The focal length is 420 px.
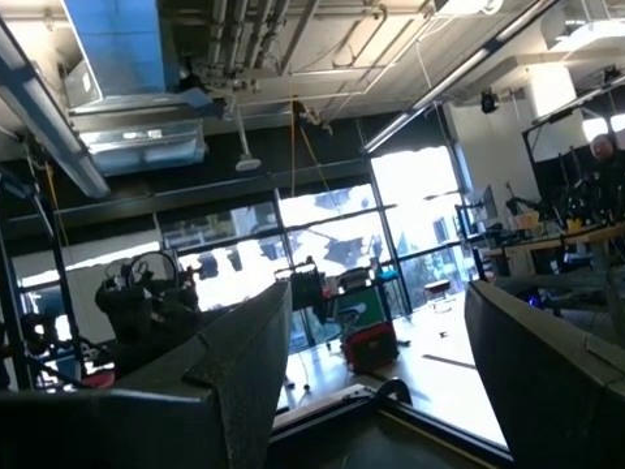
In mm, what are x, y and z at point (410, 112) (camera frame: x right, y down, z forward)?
(1208, -1489, 5088)

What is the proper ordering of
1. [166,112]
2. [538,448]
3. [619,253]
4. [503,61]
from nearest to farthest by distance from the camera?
1. [538,448]
2. [619,253]
3. [166,112]
4. [503,61]

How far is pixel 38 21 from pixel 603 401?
3.82m

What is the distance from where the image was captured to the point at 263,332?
0.265ft

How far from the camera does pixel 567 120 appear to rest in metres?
4.31

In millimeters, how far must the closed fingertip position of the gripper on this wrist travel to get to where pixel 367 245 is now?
5386

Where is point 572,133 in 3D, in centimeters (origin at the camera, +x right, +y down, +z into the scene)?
(276.1, -107.4, 425.0)

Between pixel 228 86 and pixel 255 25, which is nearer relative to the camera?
pixel 255 25

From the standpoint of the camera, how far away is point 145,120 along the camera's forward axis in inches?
155.87

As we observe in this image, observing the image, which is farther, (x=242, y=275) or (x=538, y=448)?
(x=242, y=275)

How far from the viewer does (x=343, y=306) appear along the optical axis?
15.508ft

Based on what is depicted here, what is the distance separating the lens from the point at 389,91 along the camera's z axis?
201.69 inches

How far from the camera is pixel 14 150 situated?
4194mm

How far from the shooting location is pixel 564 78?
5.31m

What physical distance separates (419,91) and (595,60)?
7.884ft

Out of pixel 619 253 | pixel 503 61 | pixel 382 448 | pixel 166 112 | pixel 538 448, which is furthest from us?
pixel 503 61

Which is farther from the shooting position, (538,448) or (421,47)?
(421,47)

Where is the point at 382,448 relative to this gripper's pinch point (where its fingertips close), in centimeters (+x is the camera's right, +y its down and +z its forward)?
(8.5, 30.1, 51.3)

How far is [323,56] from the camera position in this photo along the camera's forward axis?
4150mm

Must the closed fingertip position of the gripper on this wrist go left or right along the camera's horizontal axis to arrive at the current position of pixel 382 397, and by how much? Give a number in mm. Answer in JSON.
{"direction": "right", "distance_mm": 115}

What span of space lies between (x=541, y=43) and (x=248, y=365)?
5.70 metres

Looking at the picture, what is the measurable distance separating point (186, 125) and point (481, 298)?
4.40 meters

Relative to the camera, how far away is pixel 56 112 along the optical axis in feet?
10.74

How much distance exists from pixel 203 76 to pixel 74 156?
1.31 m

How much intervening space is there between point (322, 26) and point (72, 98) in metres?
2.18

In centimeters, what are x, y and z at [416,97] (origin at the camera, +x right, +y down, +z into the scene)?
(137.1, -181.1, 547.5)

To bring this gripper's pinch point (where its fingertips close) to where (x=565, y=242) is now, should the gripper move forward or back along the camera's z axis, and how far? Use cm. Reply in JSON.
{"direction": "forward", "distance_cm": 290.7}
